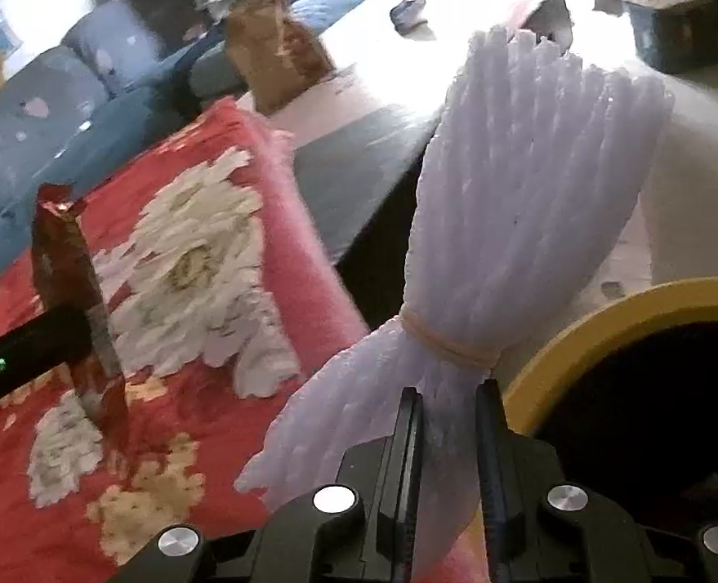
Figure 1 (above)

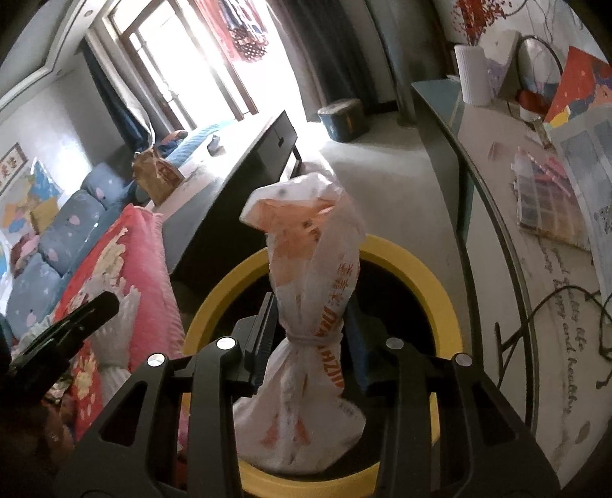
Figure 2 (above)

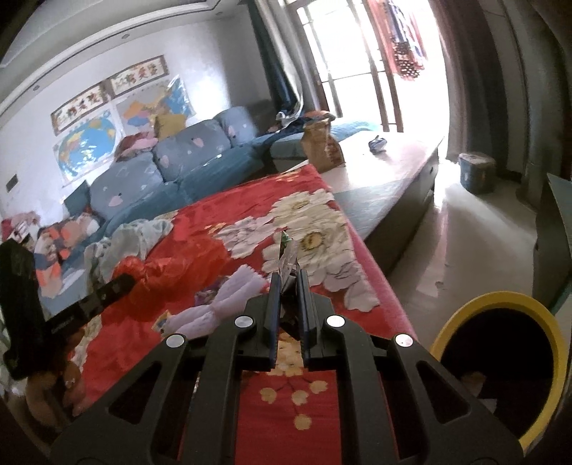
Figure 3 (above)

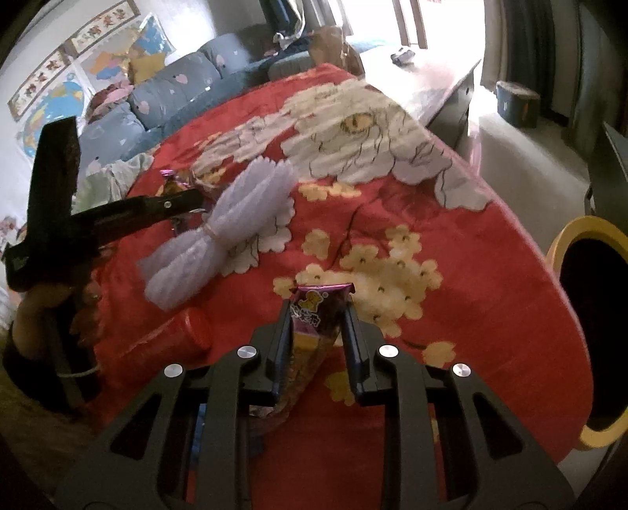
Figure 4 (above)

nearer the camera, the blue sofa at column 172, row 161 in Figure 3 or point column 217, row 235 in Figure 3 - point column 217, row 235 in Figure 3
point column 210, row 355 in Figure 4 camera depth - 13.9 centimeters
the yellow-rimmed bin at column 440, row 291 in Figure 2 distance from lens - 16.3 centimeters
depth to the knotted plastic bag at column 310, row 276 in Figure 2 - 9.9 centimeters
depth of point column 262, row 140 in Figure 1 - 60.6 centimeters
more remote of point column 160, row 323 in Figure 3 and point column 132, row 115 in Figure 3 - point column 132, row 115 in Figure 3
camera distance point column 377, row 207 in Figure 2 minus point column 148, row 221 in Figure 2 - 38.7 centimeters
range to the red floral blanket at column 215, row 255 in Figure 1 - 36.3 centimeters
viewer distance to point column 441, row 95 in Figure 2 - 60.0 centimeters
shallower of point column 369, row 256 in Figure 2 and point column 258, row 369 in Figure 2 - point column 258, row 369 in Figure 2
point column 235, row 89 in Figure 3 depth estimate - 279.9 centimeters
